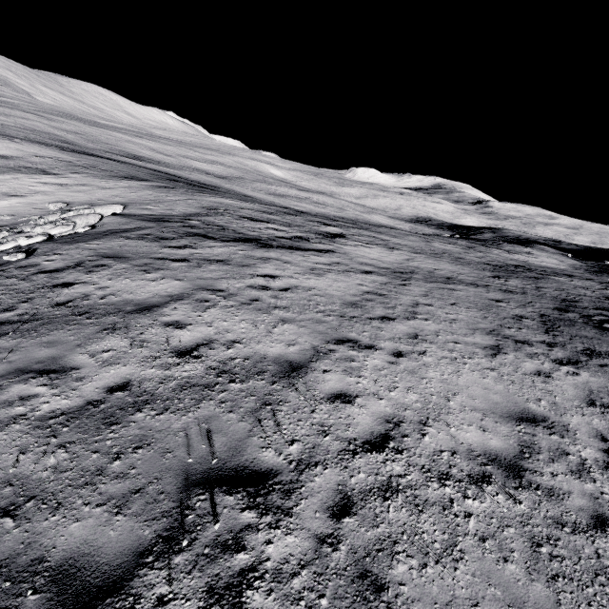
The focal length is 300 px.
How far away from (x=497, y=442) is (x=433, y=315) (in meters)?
5.19

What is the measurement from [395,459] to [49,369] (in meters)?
6.14

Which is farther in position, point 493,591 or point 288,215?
point 288,215

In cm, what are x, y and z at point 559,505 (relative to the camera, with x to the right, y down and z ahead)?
(379, 298, 451)

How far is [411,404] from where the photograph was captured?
5.86 m

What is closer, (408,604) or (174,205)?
(408,604)

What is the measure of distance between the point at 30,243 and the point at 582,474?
16.4m

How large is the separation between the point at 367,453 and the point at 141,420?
11.7 feet

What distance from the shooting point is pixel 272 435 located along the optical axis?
4.69 metres

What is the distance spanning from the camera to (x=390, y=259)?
54.9ft

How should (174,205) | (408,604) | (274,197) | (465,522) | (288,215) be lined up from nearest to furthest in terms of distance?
1. (408,604)
2. (465,522)
3. (174,205)
4. (288,215)
5. (274,197)

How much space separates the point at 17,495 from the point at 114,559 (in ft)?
5.16

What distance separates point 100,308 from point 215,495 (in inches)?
236

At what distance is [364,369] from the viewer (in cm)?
658

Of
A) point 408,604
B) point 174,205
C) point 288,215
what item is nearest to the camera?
point 408,604

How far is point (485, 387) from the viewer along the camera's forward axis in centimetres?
681

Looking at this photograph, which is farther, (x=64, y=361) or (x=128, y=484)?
(x=64, y=361)

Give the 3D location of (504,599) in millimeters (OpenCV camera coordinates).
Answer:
(2193, 3225, 3334)

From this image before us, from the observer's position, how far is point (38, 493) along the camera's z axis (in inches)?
143

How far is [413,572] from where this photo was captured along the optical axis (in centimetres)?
342

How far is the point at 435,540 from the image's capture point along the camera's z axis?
3.77 meters

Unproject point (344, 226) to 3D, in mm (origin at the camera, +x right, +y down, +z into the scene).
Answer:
(3146, -6033, 23688)

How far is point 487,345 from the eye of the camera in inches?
343
